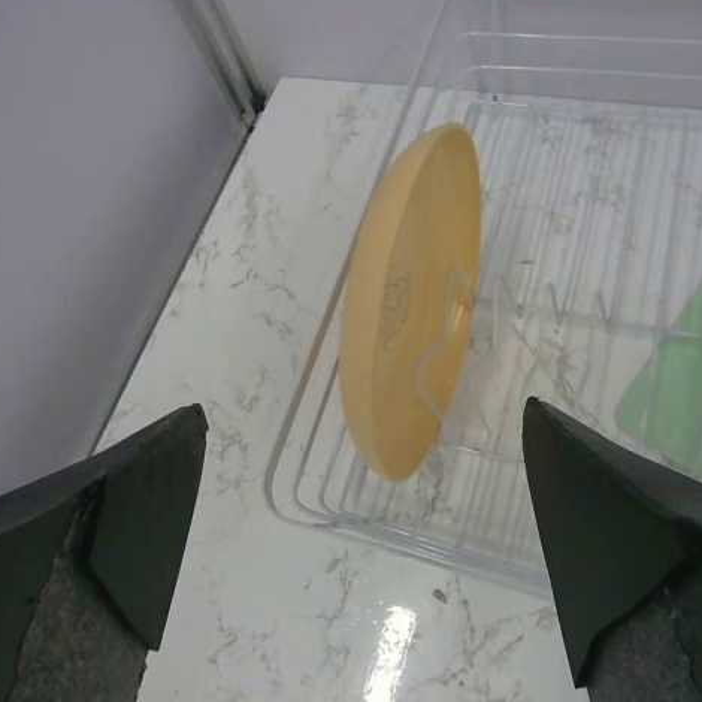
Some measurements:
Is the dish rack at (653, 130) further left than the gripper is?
no
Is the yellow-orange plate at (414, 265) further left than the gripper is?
no
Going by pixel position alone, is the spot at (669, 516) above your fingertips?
no
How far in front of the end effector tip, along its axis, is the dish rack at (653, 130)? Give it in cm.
35.9
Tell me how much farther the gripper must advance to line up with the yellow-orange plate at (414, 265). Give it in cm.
18.0
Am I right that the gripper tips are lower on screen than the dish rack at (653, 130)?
yes
